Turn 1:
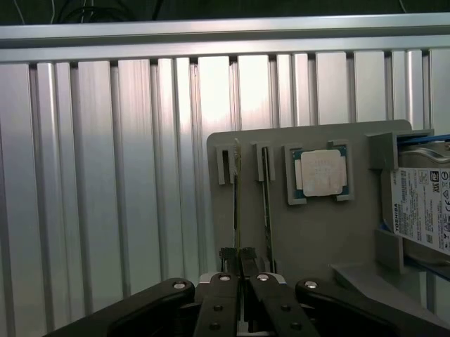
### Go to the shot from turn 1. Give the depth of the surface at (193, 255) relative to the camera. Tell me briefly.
About 11in from the camera.

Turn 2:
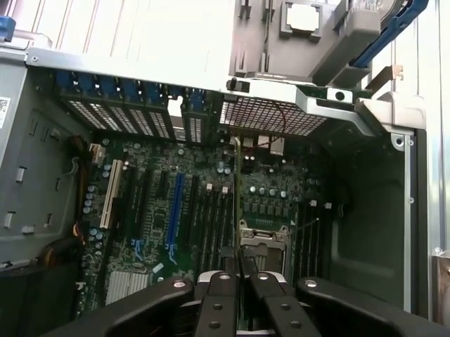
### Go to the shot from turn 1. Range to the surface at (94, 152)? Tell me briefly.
11in from the camera.

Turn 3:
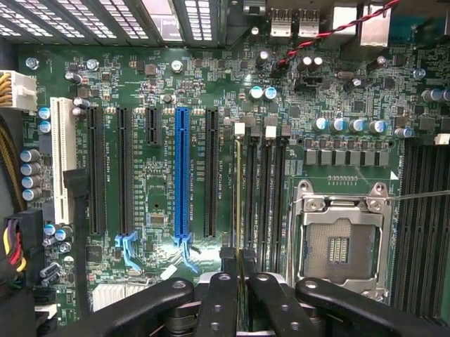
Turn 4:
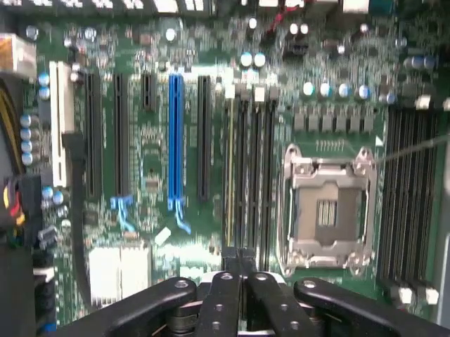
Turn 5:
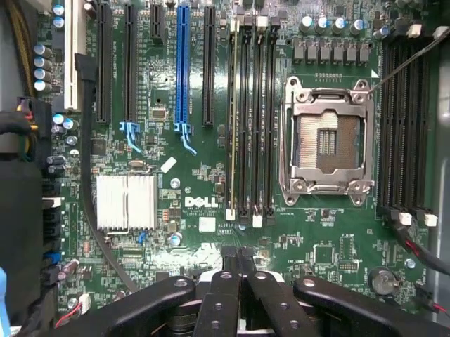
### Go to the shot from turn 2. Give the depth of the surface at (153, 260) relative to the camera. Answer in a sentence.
The depth is 14in.

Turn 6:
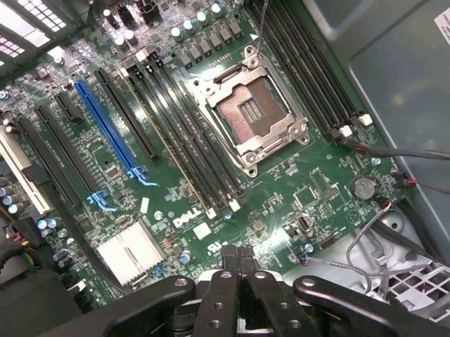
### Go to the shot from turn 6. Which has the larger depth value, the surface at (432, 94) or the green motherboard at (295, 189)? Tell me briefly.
the green motherboard at (295, 189)

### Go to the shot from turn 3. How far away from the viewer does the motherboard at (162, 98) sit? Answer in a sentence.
That's 8in.

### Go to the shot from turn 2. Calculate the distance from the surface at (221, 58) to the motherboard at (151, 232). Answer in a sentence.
It's about 11in.

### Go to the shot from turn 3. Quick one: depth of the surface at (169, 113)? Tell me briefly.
About 8in.

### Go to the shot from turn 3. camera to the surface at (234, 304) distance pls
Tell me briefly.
3in, roughly.

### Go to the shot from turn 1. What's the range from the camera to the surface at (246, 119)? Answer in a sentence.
It's 11in away.

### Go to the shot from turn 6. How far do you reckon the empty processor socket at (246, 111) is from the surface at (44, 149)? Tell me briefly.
Around 7in.

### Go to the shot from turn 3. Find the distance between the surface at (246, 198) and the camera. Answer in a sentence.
It's about 8in away.

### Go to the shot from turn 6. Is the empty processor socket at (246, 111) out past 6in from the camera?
yes

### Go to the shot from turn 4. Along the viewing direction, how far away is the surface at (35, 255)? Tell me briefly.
Roughly 8in from the viewpoint.

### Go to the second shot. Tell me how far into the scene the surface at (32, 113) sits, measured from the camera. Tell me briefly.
9in or so.

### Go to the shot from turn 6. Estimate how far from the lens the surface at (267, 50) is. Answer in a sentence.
The surface at (267, 50) sits about 10in away.

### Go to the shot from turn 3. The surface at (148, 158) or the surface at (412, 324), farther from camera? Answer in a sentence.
The surface at (148, 158) is deeper.

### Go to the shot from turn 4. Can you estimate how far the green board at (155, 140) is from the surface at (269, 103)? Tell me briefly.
Straight line: 3in.

